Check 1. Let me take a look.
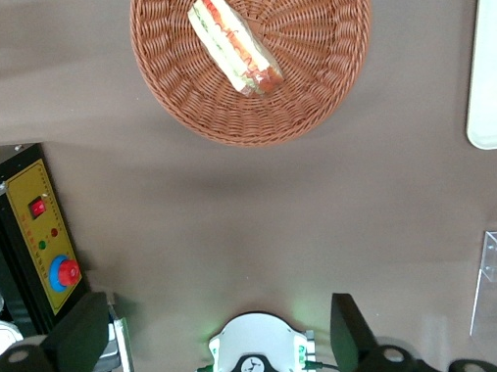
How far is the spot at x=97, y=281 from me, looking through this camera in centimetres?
71.0
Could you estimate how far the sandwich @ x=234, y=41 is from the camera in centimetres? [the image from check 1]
42.6
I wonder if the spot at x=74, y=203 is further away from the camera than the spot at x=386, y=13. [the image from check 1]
Yep.
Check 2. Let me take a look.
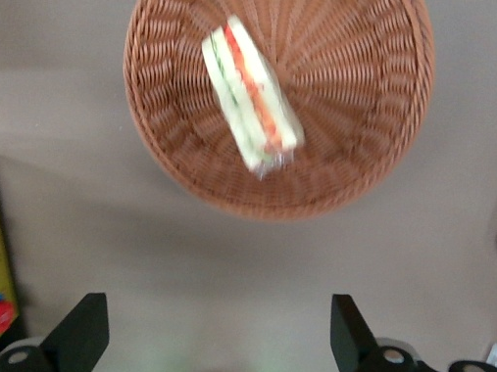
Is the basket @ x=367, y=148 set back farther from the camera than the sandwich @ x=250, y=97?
Yep.
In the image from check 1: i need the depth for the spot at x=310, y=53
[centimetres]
50.8
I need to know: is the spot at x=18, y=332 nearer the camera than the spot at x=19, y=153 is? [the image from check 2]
Nope.
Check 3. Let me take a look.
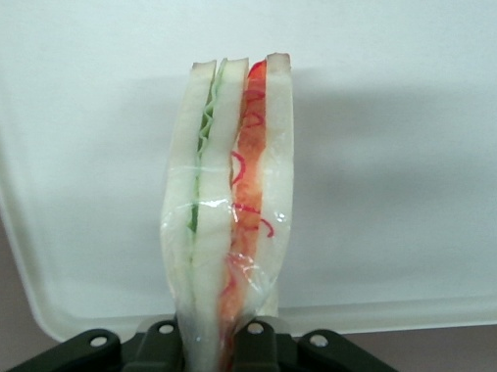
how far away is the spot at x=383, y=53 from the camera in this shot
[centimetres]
22.3
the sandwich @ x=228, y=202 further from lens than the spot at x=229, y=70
Nope.
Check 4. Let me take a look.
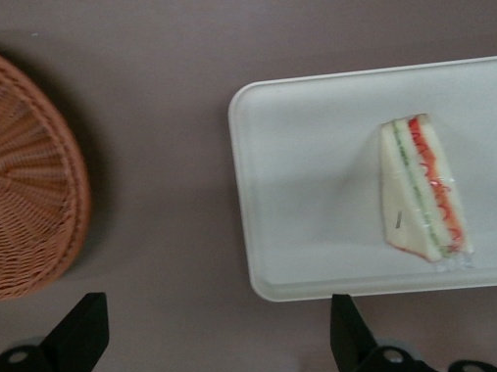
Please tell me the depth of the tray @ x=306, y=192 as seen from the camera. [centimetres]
42.3
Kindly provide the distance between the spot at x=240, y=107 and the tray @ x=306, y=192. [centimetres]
11.9
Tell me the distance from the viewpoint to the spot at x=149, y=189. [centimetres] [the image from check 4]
43.3
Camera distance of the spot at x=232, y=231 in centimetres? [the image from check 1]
64.7
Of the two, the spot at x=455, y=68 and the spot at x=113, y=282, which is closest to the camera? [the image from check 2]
spot at x=455, y=68
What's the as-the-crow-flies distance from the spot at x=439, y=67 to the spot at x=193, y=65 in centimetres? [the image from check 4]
24.4
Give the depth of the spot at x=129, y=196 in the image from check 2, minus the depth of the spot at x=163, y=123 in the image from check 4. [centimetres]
8.2
